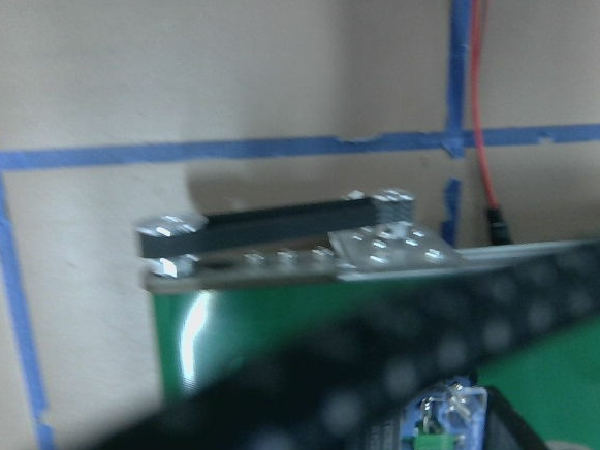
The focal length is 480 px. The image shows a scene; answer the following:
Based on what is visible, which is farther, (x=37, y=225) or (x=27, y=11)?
(x=37, y=225)

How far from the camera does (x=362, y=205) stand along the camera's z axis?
239 millimetres

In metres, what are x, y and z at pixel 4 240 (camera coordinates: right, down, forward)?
(-0.156, 0.008, 0.255)

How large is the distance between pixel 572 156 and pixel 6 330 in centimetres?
33.4

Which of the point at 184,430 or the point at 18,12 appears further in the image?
the point at 18,12

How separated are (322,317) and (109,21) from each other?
0.174 m

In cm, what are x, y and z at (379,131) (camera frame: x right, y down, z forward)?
(4.3, -5.0, 25.8)

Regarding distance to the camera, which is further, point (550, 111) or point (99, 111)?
point (550, 111)

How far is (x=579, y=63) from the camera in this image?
26.0 cm

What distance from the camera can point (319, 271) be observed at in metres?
0.215

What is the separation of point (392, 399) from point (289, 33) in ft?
0.604

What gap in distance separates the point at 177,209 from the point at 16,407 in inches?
6.04

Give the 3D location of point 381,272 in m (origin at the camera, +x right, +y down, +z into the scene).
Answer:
(0.037, 0.022, 0.216)

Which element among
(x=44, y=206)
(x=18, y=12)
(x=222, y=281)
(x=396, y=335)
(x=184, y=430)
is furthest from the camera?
(x=44, y=206)

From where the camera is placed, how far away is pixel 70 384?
0.280 m

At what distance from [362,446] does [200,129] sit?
177mm

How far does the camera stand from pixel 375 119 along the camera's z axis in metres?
0.257

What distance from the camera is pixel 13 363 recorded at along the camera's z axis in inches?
10.75

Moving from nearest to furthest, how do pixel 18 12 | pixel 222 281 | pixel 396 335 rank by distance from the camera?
pixel 396 335 → pixel 222 281 → pixel 18 12

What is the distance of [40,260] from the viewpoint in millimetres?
260

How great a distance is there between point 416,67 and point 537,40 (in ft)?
0.221

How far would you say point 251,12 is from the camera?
0.781 feet

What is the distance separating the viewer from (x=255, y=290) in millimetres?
210
